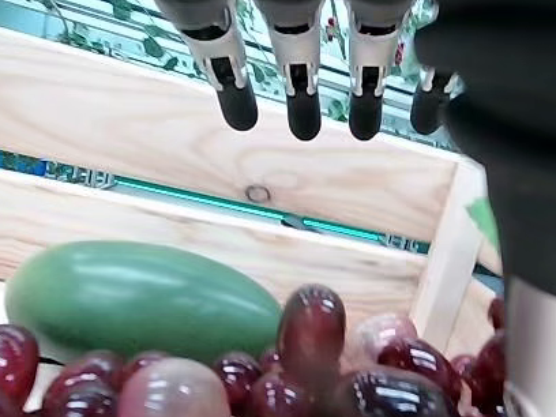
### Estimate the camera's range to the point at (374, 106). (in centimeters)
around 17.8 centimeters

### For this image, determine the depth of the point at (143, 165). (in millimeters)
around 304 millimeters

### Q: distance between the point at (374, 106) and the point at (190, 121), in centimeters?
around 15.2 centimeters

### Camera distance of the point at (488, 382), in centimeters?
around 11.3 centimeters

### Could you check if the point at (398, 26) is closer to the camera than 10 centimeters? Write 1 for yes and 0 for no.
0

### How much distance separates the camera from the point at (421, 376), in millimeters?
around 104 millimeters

